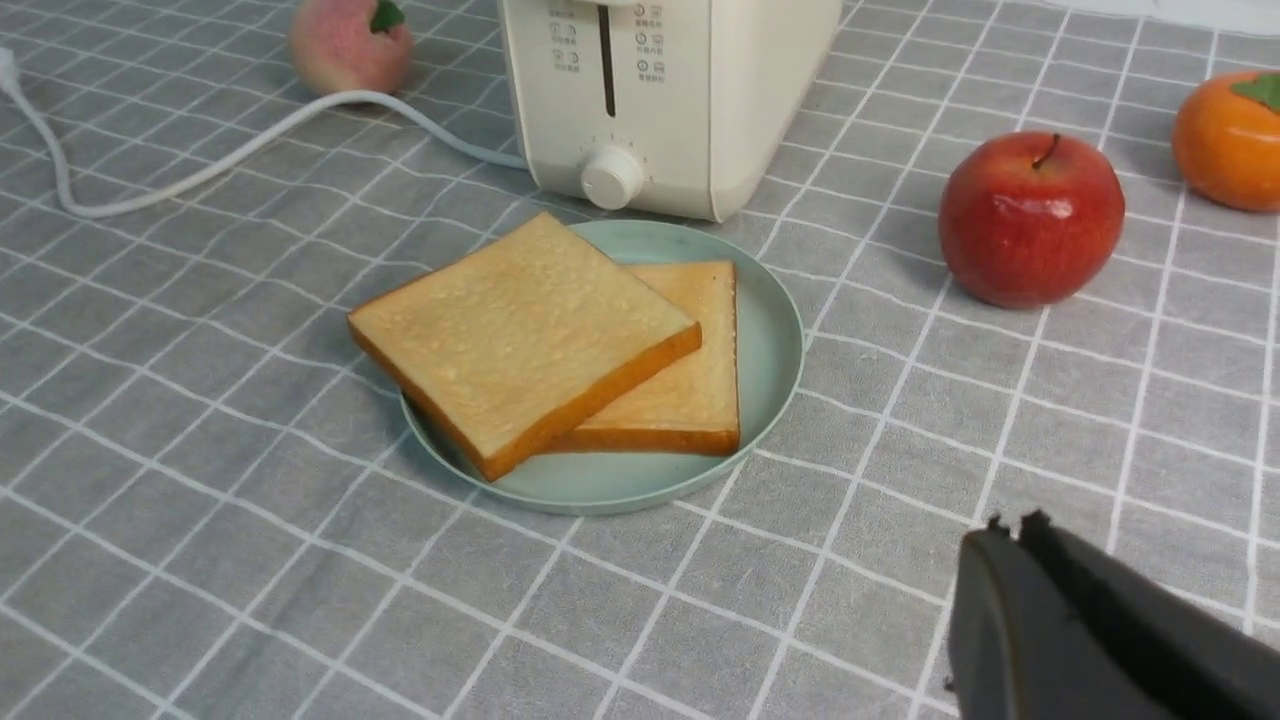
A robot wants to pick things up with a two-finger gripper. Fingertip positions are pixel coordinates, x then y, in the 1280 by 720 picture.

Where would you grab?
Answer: [[633, 485], [644, 539]]

